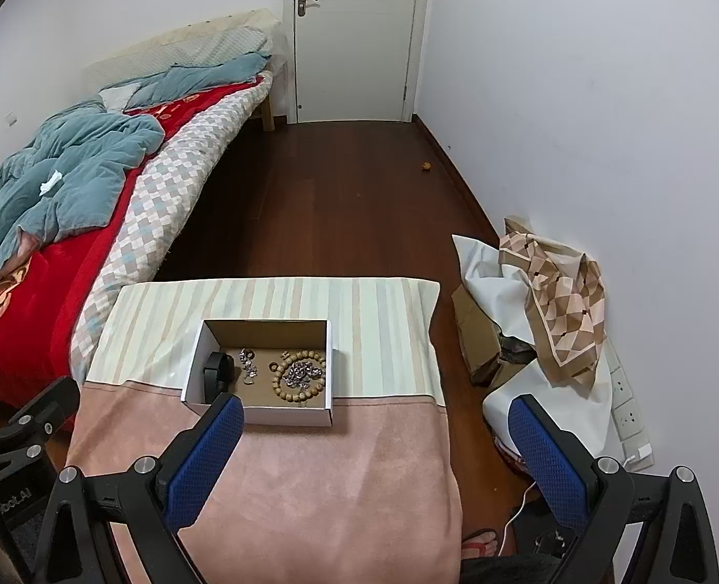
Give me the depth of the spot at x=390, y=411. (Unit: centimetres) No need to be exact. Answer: 40cm
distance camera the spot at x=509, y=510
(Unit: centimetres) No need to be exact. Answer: 63cm
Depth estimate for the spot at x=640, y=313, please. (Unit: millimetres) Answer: 517mm
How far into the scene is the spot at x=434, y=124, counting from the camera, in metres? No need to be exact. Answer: 1.82m
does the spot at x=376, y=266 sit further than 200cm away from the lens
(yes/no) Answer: no
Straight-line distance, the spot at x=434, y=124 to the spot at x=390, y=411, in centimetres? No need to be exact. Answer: 194cm
